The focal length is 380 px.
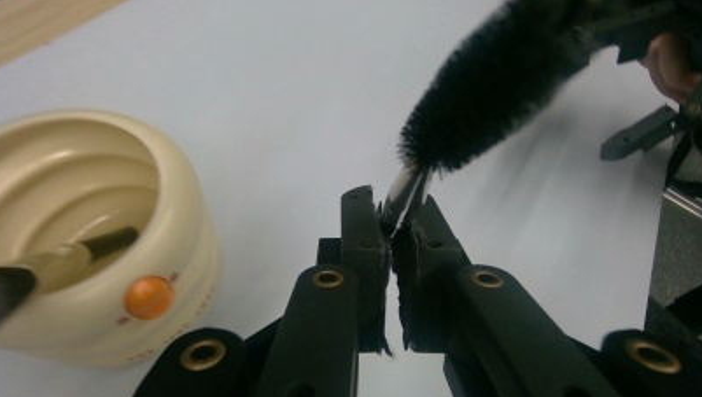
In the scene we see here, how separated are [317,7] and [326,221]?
23.5cm

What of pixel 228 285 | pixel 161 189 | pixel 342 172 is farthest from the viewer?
pixel 342 172

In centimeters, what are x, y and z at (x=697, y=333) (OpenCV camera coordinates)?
(43.3, 16.9, 47.5)

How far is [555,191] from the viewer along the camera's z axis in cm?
32.3

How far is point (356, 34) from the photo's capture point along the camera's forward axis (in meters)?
0.370

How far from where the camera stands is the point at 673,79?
0.261 meters

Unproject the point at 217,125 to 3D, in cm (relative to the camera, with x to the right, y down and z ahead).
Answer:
(-10.2, -5.6, 29.1)

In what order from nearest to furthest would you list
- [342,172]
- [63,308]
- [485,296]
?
[485,296], [63,308], [342,172]

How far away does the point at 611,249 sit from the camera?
0.306 meters

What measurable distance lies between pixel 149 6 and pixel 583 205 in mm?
419

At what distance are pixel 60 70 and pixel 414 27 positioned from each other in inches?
12.49

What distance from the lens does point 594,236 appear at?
0.308 metres

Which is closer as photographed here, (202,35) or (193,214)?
(193,214)

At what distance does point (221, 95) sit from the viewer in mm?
304

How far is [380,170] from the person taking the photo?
0.299 meters

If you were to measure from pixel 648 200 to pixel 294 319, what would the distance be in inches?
15.31

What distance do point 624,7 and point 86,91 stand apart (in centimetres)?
38.5

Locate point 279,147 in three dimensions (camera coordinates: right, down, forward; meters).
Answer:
(-0.055, -0.039, 0.291)

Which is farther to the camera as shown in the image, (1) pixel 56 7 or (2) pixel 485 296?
(1) pixel 56 7

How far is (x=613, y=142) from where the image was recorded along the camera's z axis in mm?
223

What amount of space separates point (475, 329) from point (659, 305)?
0.471m

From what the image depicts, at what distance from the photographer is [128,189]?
8.53 inches
